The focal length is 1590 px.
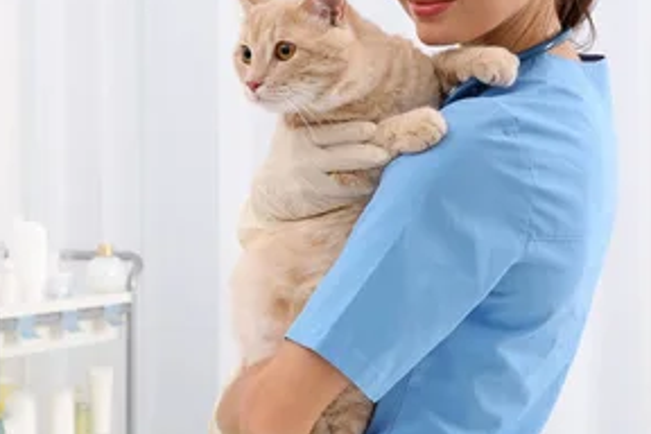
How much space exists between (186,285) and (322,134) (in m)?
2.32

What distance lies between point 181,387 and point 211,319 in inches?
6.8

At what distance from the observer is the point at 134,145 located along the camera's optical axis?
356cm

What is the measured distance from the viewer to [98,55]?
357 cm

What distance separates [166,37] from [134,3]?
104mm

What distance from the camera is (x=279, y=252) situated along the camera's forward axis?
49.1 inches

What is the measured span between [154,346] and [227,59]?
66 cm

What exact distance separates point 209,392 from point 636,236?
1.05 m

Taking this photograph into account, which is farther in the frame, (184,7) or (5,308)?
(184,7)

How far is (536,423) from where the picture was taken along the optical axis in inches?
48.3

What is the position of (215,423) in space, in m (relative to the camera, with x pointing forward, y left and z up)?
(1.22, 0.08, -0.16)

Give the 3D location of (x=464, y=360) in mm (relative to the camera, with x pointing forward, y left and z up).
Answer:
(1147, -100, -104)

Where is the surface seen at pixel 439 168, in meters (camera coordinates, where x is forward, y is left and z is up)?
(1.10, -0.08, 0.03)

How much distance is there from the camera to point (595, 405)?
10.2ft

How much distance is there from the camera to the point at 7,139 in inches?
143

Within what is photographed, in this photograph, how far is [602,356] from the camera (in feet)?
10.2

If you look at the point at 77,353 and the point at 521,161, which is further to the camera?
the point at 77,353

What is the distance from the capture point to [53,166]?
363 centimetres

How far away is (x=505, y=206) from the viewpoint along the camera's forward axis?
111cm

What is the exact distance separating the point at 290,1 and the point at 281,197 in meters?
0.19

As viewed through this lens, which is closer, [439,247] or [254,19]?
[439,247]

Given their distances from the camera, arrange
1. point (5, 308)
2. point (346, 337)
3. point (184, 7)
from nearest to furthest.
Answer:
point (346, 337) < point (5, 308) < point (184, 7)

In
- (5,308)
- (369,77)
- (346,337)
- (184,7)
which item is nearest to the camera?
(346,337)
